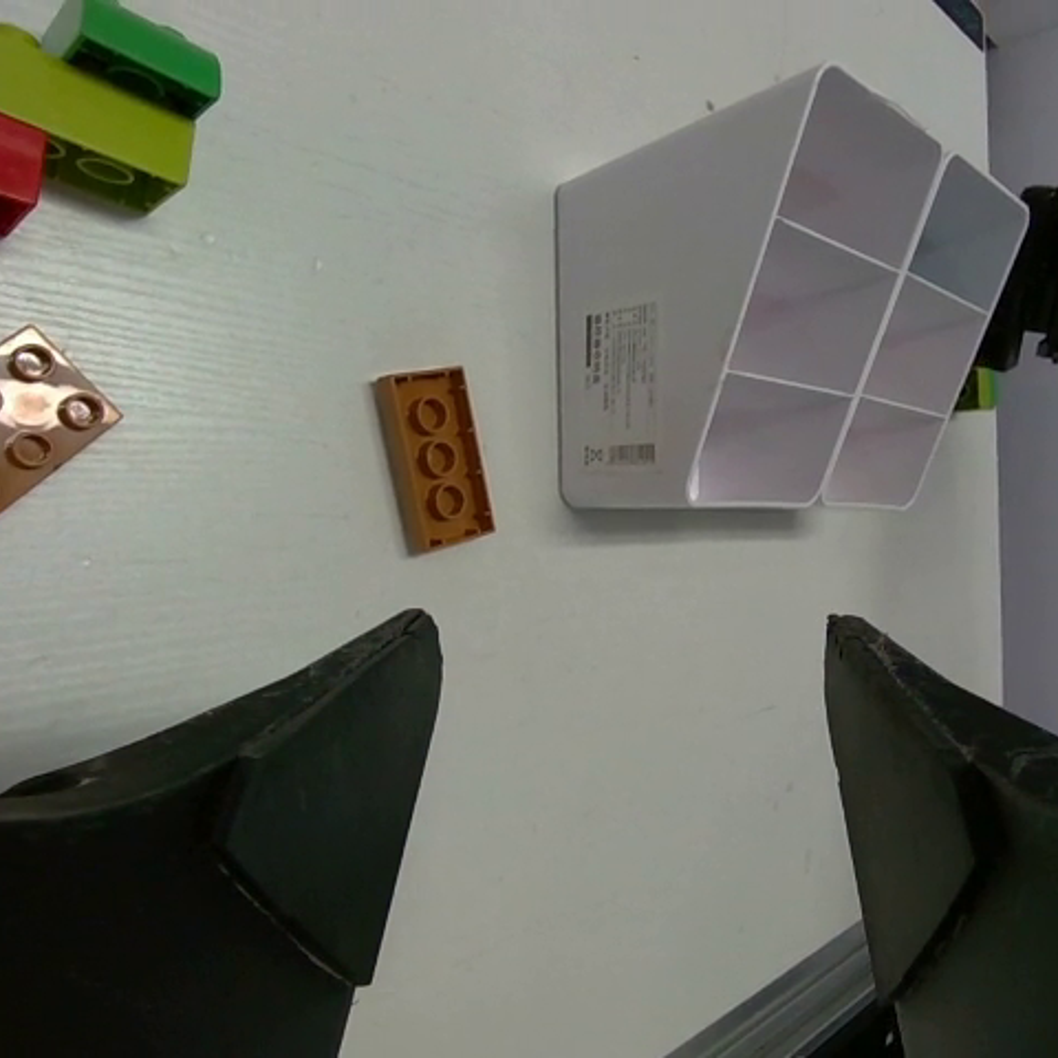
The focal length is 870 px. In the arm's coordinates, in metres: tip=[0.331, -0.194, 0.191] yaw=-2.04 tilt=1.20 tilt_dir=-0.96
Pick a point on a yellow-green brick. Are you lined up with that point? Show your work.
Yellow-green brick: at (120, 148)
Spot straight below the gripper: (201, 621)
Offset right in the picture ~ -0.040 m
Offset up in the picture ~ 0.122 m
Picture right, in the arm's axes = (cos(yaw), sin(yaw)) = (cos(-2.04), sin(-2.04)) = (-0.452, -0.892)
Picture up, in the arm's axes = (-sin(yaw), cos(yaw)) = (0.892, -0.452)
Move = offset right * picture right + offset up * picture up = -0.040 * (-0.452, -0.892) + 0.122 * (0.892, -0.452) = (0.127, -0.019) m
Goal = tip + move = (0.331, -0.194) + (0.127, -0.019) = (0.458, -0.213) m
Length of the move = sqrt(0.127**2 + (-0.019)**2) = 0.128 m
Lined up (within 0.02 m)? 0.128 >= 0.02, so no
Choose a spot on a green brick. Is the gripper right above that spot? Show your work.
Green brick: at (100, 38)
Spot straight below the gripper: (201, 621)
Offset right in the picture ~ -0.050 m
Offset up in the picture ~ 0.140 m
Picture right, in the arm's axes = (cos(yaw), sin(yaw)) = (cos(-2.04), sin(-2.04)) = (-0.452, -0.892)
Picture up, in the arm's axes = (-sin(yaw), cos(yaw)) = (0.892, -0.452)
Move = offset right * picture right + offset up * picture up = -0.050 * (-0.452, -0.892) + 0.140 * (0.892, -0.452) = (0.147, -0.019) m
Goal = tip + move = (0.331, -0.194) + (0.147, -0.019) = (0.478, -0.213) m
Length of the move = sqrt(0.147**2 + (-0.019)**2) = 0.148 m
Lined up (within 0.02 m)? 0.148 >= 0.02, so no
